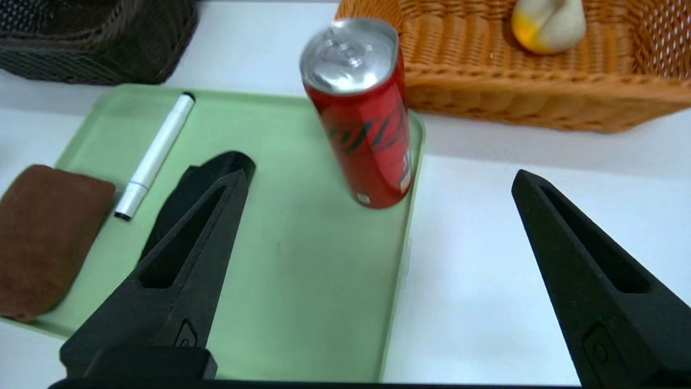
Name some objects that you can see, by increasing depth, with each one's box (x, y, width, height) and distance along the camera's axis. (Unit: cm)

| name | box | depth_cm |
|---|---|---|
| red soda can | [300, 18, 112, 191] | 17.8 |
| green tray | [29, 85, 388, 297] | 28.4 |
| brown cloth | [0, 165, 115, 157] | 29.8 |
| white yellow toy vegetable | [512, 0, 74, 54] | 31.0 |
| orange wicker basket | [336, 0, 355, 132] | 31.6 |
| dark brown wicker basket | [0, 0, 198, 85] | 32.0 |
| white marker | [115, 92, 80, 130] | 34.4 |

